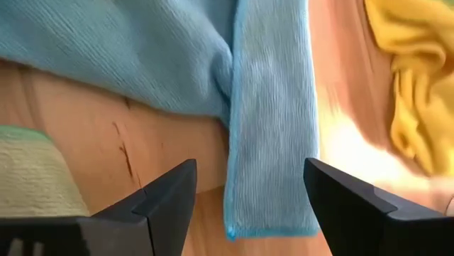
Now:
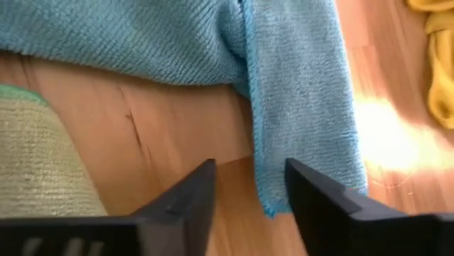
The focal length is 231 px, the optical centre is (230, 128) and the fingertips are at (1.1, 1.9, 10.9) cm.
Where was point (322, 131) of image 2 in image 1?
[286, 171]
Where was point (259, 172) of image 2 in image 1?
[227, 200]
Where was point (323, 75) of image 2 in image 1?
[294, 123]
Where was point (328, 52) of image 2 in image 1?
[301, 103]
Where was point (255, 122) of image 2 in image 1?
[230, 154]
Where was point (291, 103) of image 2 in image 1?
[263, 143]
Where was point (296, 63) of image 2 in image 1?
[272, 109]
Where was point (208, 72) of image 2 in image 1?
[197, 106]
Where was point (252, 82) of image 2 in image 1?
[232, 121]
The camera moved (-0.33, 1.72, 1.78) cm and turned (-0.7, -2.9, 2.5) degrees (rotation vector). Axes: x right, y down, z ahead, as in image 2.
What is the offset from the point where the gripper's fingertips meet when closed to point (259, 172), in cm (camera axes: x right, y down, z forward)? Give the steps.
Match in image 1: (227, 200)
Lens distortion: small
With the camera's turn undone = (227, 200) rotated by (0.7, 2.9, -2.5) degrees = (242, 197)
Parallax in y = 197 - 172 = 25 px
Pixels from centre = 197 - 128 = 69 px
Depth = (focal length · move down - pixels from centre · move ahead) / parallax = (231 · 1.72 - 69 · 1.78) / 25 = (397.32 - 122.82) / 25 = 274.5 / 25 = 11.0 cm
Right of the camera = (x - centre x) · depth / focal length = (259 - 230) · 11.0 / 231 = 1.4 cm
Down from the camera = (y - centre y) · depth / focal length = (172 - 128) · 11.0 / 231 = 2.1 cm
Offset = (right, down, depth) - fingertips = (1.4, 2.1, 11.0) - (1.1, 1.9, 10.9) = (0.3, 0.2, 0.1) cm
Would the fingertips close on that exact spot? yes
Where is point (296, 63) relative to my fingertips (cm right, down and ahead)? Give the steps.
Match in image 1: (272, 109)
Lens distortion: small
With the camera's turn undone = (272, 109) rotated by (0.7, 2.9, -2.5) degrees = (283, 104)
Parallax in y = 104 - 63 = 41 px
Pixels from centre = 104 - 128 = -24 px
Depth = (focal length · move down - pixels from centre · move ahead) / parallax = (231 · 1.72 - (-24) · 1.78) / 41 = (397.32 - (-42.72)) / 41 = 440.04 / 41 = 10.7 cm
Right of the camera = (x - centre x) · depth / focal length = (296 - 230) · 10.7 / 231 = 3.1 cm
Down from the camera = (y - centre y) · depth / focal length = (63 - 128) · 10.7 / 231 = -3.0 cm
Offset = (right, down, depth) - fingertips = (3.1, -3.0, 10.7) - (1.1, 1.9, 10.9) = (2.0, -4.9, -0.2) cm
Would the fingertips close on that exact spot? no
